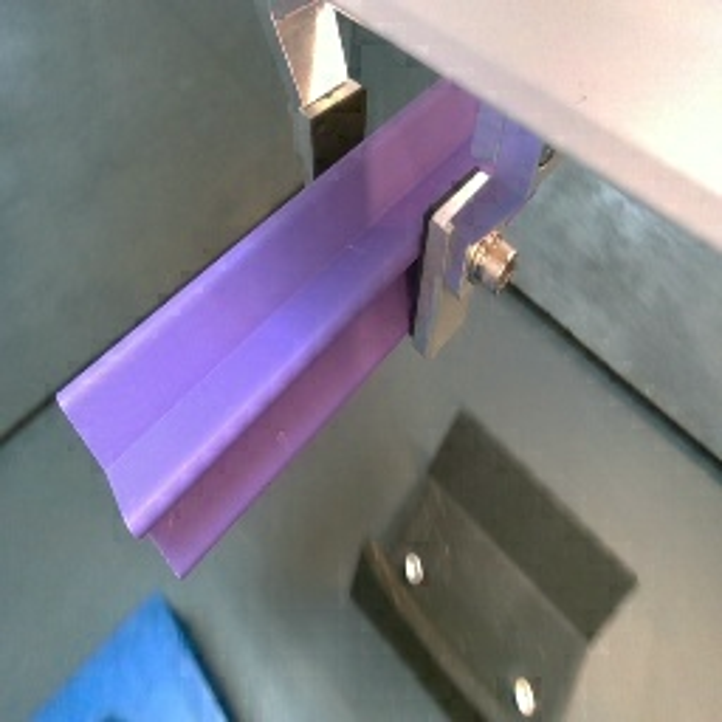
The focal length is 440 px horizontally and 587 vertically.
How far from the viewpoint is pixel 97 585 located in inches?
9.90

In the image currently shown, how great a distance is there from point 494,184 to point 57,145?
0.289 meters

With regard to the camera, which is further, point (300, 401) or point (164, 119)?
point (164, 119)

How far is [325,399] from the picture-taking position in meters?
0.132

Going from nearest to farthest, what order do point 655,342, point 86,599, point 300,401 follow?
point 300,401 → point 86,599 → point 655,342

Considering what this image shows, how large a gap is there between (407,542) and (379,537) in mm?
18

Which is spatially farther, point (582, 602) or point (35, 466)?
point (35, 466)

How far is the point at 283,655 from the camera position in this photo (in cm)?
24.5

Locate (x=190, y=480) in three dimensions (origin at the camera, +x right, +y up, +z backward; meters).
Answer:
(-0.036, -0.020, -0.099)

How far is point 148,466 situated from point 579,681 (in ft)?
0.857

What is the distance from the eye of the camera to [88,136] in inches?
11.44

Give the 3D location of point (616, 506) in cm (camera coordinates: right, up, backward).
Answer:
(17.9, -7.2, -29.7)

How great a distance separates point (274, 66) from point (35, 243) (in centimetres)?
20.8

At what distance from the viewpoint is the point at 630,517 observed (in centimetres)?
29.5

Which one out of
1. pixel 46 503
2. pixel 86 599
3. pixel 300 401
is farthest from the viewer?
pixel 46 503

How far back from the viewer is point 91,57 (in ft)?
0.945

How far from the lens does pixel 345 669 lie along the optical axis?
24.4 cm

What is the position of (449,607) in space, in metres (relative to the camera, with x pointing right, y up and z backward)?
(0.057, -0.106, -0.255)

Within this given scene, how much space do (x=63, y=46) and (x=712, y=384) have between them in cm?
46.9

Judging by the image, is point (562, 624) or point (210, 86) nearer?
point (562, 624)

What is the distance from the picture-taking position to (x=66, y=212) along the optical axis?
0.287 m

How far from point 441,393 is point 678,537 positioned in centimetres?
17.1

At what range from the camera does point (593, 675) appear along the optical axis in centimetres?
25.3
